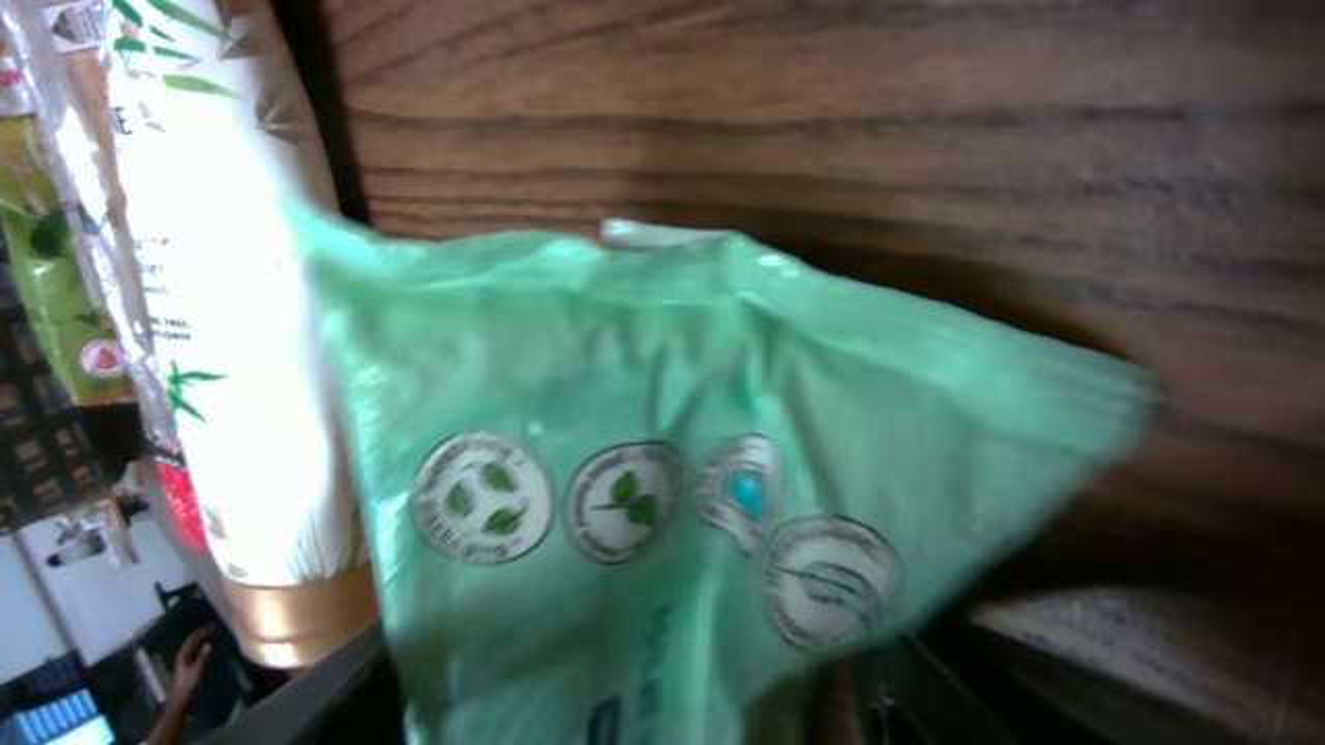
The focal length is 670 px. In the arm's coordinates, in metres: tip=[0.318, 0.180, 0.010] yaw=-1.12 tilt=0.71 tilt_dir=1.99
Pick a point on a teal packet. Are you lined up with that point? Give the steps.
Teal packet: at (707, 448)
Going straight down, the gripper lands at: (737, 548)
Offset right in the image ≈ 0.009 m, after correcting for the viewing angle (in raw pixels, the point is left of the landing spot)
Offset up in the image ≈ 0.031 m
Image right, in the arm's axes = (cos(yaw), sin(yaw)) = (cos(-1.12), sin(-1.12)) = (0.436, -0.900)
Image up, in the arm's axes = (-sin(yaw), cos(yaw)) = (0.900, 0.436)
Move = offset right × image right + offset up × image up = 0.009 × (0.436, -0.900) + 0.031 × (0.900, 0.436) = (0.032, 0.005) m
New position = tip + move = (0.318, 0.180) + (0.032, 0.005) = (0.350, 0.185) m
Length of the move = √(0.032² + 0.005²) = 0.032 m
Lined up (within 0.02 m)? 0.032 ≥ 0.02, so no
